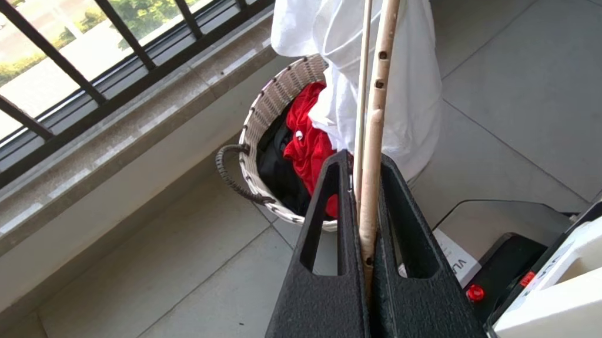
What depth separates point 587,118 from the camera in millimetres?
1051

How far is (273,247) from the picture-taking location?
3.416 ft

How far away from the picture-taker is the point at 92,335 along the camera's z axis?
1.03m

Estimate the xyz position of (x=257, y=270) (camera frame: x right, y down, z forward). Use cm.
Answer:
(-11.5, 27.2, 101.7)

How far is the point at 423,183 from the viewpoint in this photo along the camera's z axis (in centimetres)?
107.6

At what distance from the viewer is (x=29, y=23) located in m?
0.78

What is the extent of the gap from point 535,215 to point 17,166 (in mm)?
1116

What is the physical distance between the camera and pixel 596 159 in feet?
3.25

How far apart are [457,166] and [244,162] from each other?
0.65 metres

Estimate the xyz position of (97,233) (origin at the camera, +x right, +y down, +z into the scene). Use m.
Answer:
(-0.542, 0.172, 1.042)

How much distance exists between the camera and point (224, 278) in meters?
1.03

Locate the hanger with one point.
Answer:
[379, 97]

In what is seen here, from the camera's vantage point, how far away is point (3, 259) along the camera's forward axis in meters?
0.91

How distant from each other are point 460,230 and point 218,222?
67.8cm

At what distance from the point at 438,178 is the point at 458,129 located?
0.579 ft
